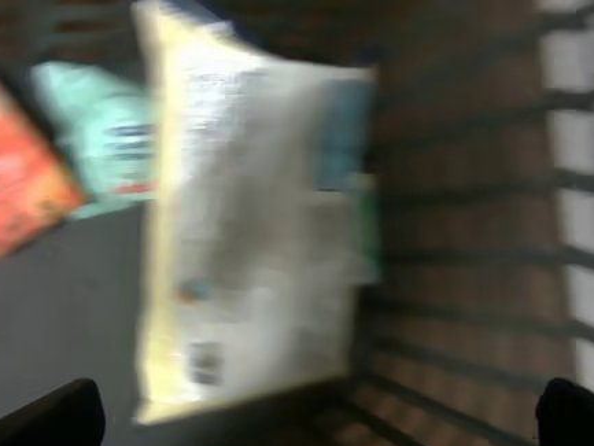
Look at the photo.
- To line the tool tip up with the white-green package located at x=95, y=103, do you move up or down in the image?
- In the wrist camera frame, the gripper points at the white-green package by going up.
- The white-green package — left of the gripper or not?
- yes
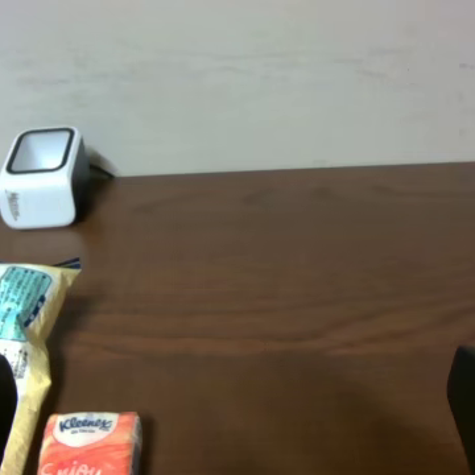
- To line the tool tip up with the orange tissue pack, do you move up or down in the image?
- In the wrist camera frame, the gripper points at the orange tissue pack by going down.
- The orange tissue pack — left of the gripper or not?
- yes
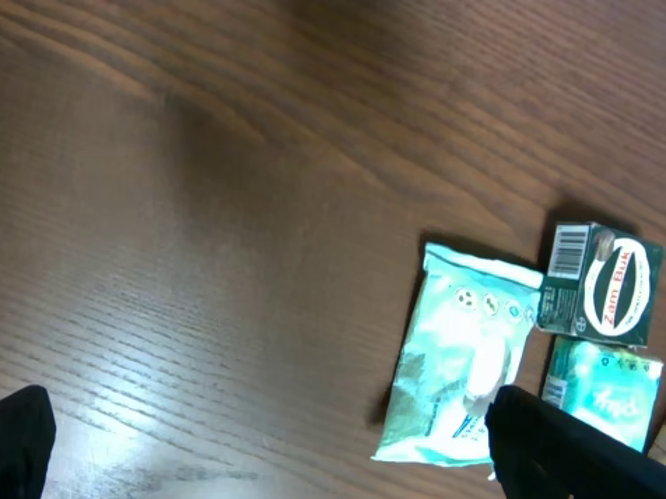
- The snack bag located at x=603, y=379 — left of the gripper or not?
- no
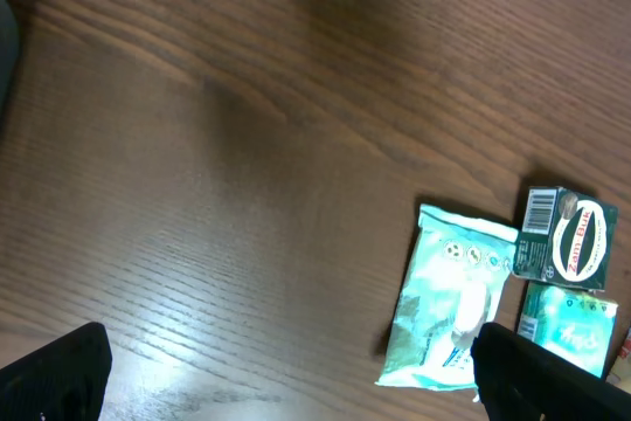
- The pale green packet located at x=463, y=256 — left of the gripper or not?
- no
